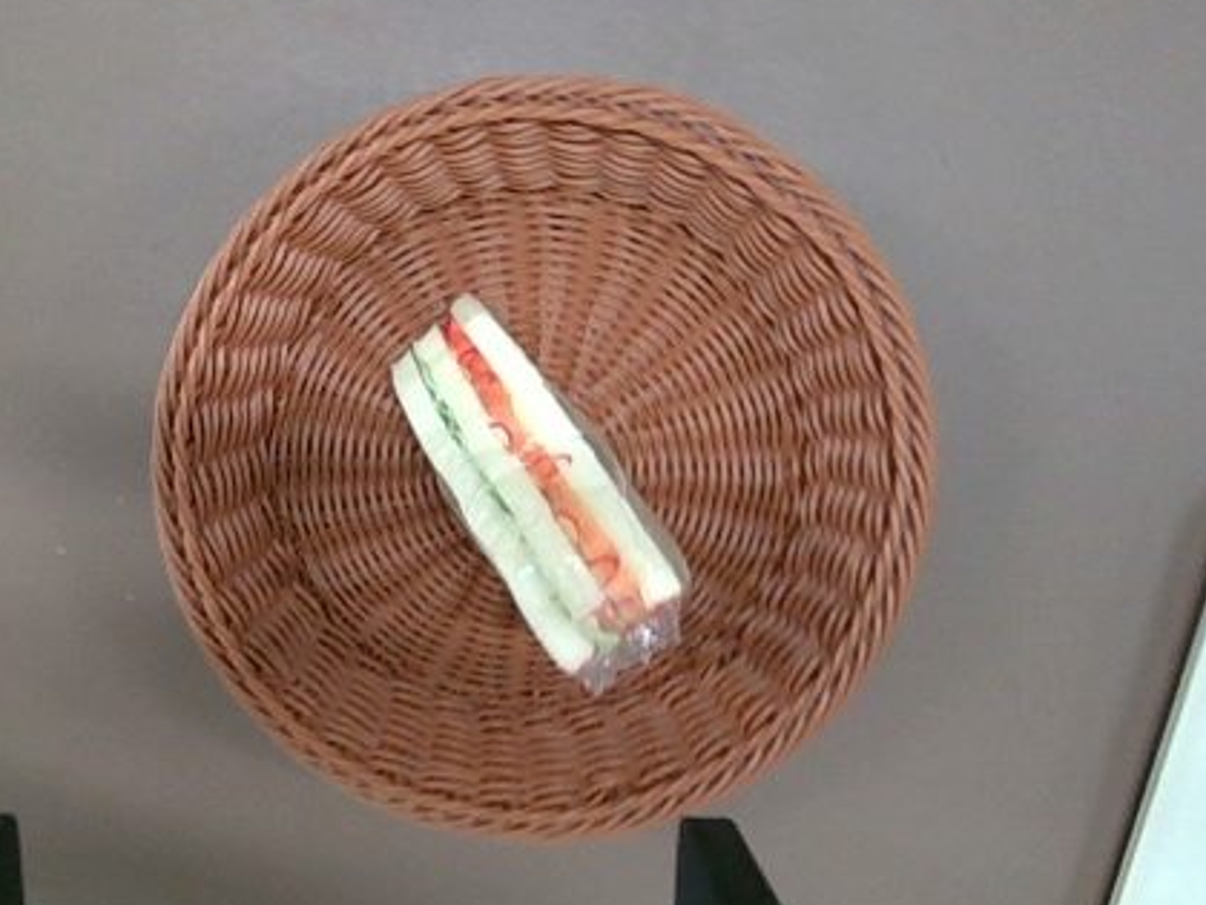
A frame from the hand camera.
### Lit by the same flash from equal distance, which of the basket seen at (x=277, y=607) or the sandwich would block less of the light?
the sandwich

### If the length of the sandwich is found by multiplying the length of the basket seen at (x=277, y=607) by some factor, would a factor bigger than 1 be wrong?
yes

